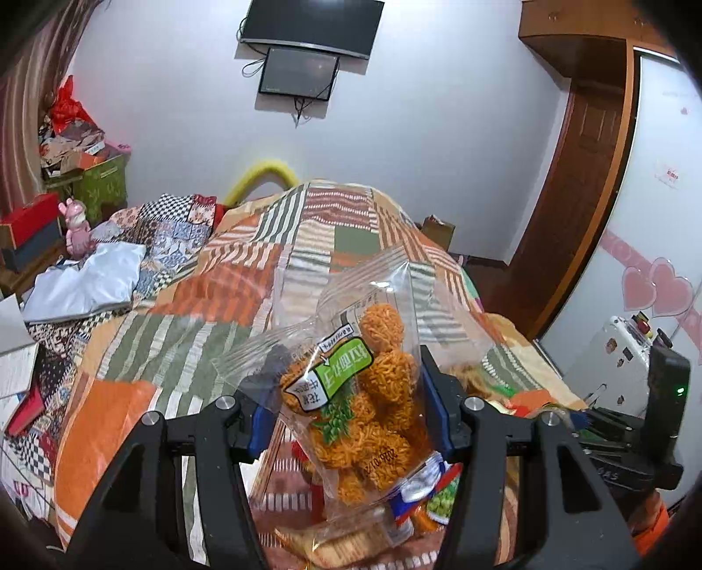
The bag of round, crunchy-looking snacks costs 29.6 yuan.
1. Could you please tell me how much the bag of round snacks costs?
29.6 yuan
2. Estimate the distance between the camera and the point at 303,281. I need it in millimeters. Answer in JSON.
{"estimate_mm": 474}
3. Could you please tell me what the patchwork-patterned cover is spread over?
A bed
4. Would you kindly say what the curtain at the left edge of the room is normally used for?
It is normally used to cover a window for privacy or to block light.
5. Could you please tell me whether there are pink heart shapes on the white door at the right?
Yes, there are pink hearts on the white door.
